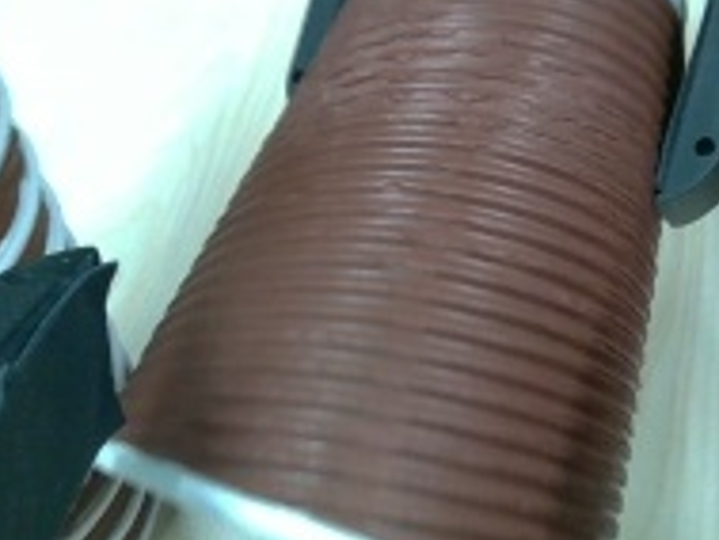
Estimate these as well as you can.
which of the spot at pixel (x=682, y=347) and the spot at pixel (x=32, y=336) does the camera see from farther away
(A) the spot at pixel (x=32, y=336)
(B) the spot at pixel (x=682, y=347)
(B) the spot at pixel (x=682, y=347)
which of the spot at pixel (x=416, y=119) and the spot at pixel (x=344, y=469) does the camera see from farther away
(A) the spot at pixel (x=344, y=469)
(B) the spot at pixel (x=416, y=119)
(B) the spot at pixel (x=416, y=119)
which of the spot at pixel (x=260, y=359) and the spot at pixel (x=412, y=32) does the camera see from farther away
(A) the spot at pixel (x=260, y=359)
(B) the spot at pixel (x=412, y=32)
(B) the spot at pixel (x=412, y=32)
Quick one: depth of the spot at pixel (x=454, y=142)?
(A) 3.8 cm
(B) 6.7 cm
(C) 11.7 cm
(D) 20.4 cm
(C) 11.7 cm
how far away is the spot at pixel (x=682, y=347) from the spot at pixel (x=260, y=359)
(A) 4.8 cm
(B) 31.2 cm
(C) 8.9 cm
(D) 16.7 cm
(D) 16.7 cm
